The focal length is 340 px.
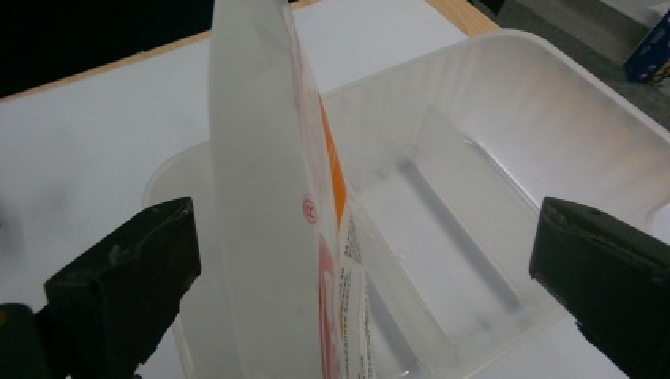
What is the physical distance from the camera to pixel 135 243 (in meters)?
0.07

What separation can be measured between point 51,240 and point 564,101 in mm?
345

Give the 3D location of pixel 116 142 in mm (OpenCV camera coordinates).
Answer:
(-179, -38, 280)

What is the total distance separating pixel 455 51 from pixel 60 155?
1.005ft

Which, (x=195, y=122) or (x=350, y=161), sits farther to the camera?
(x=195, y=122)

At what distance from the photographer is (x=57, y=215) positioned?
0.25 metres

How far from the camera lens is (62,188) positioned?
0.26m

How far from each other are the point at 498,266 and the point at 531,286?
2.3 cm

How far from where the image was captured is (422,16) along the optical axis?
1.162 ft

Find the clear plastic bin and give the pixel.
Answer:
(506, 158)

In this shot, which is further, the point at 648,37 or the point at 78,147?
the point at 648,37

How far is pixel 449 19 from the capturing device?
1.216 ft

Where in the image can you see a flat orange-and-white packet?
[261, 206]

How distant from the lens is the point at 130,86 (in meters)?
0.31

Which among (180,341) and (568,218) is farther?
(180,341)

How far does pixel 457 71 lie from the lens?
0.21 meters

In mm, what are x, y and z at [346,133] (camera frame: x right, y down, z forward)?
(7, -34, 208)

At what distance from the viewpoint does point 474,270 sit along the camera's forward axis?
223 millimetres

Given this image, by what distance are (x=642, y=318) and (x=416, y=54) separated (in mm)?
308
